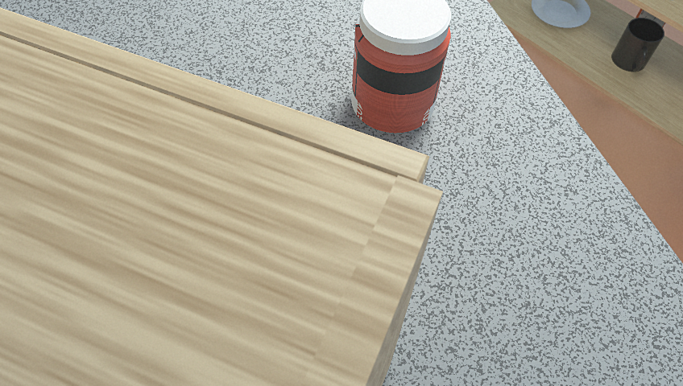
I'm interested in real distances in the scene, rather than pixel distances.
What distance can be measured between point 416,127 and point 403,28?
0.322ft

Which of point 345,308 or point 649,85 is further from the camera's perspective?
point 649,85

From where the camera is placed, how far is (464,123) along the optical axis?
507mm

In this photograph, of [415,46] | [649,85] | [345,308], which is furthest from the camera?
[649,85]

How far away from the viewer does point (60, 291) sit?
0.193m

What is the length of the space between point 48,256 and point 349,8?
448 millimetres

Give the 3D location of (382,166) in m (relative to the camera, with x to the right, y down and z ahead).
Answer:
(0.015, -0.010, 0.223)

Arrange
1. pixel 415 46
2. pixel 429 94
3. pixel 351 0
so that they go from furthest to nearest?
pixel 351 0 → pixel 429 94 → pixel 415 46

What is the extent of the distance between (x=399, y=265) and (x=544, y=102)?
0.374 m

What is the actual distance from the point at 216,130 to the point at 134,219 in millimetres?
47

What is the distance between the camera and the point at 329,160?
0.224 metres

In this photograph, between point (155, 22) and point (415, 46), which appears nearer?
point (415, 46)

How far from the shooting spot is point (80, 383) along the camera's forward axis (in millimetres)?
177

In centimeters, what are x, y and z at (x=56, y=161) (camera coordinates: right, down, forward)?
(-10.6, -1.2, 22.1)

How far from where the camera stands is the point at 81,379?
178 millimetres

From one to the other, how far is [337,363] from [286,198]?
0.207 ft

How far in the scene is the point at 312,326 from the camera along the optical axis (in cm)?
18.8

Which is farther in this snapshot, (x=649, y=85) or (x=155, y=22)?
(x=649, y=85)

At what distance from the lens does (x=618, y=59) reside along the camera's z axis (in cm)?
155.8

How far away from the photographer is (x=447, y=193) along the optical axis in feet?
1.532

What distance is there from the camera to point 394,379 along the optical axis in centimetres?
38.6

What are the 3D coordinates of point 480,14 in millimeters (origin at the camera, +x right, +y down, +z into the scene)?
(137, -177, 584)

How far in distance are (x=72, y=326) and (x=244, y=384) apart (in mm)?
59
